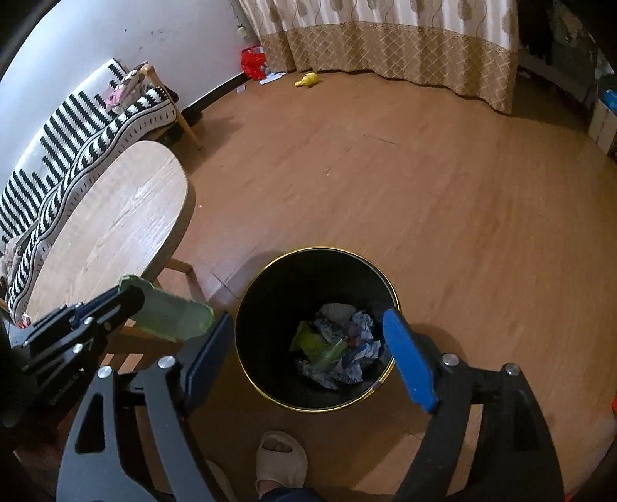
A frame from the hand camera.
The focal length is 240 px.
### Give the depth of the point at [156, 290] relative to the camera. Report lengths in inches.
6 in

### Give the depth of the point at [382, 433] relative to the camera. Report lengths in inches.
15 in

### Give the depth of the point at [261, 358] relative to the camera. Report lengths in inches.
15 in

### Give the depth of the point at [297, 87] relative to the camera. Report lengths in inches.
54 in

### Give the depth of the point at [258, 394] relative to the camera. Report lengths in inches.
20 in

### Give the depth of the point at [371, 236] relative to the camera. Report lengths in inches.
26 in

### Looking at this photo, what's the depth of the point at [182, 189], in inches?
9 in

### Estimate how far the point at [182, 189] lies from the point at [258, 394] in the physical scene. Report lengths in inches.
20 in

